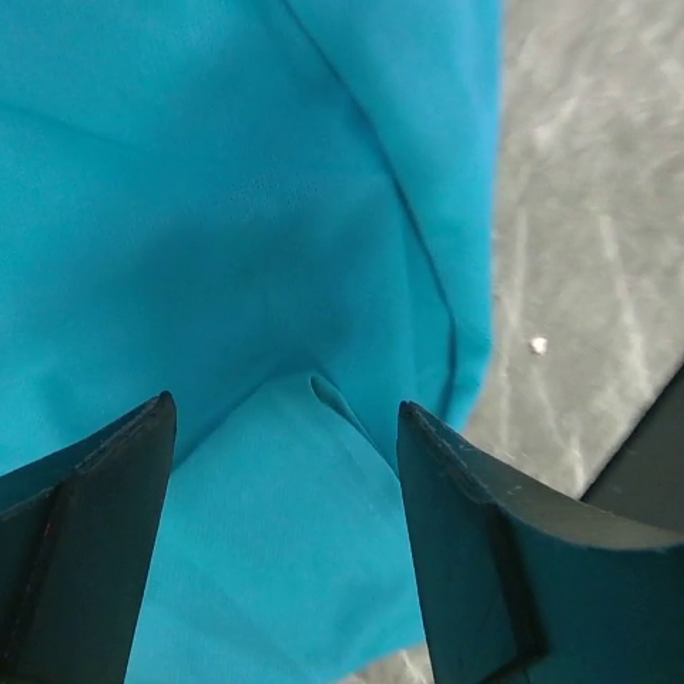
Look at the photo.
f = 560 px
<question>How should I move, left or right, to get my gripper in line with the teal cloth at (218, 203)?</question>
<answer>left</answer>
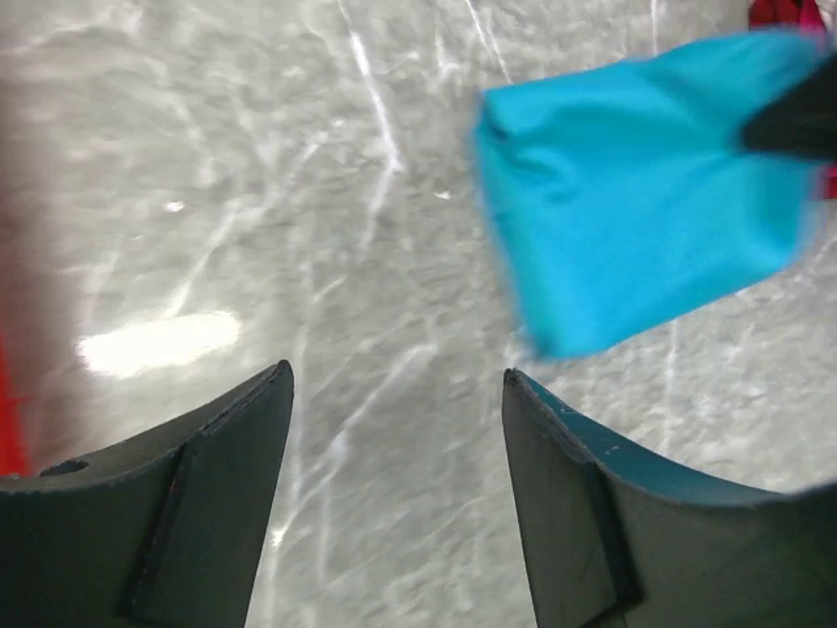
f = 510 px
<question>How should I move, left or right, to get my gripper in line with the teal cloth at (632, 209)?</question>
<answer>right</answer>
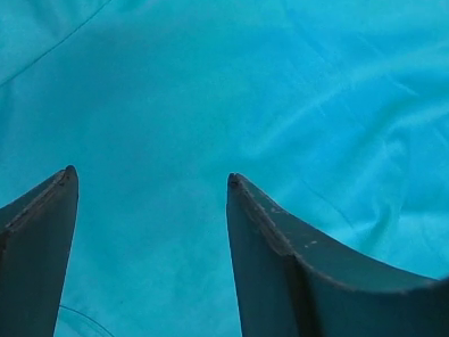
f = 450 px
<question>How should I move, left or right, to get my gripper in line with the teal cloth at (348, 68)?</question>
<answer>right</answer>
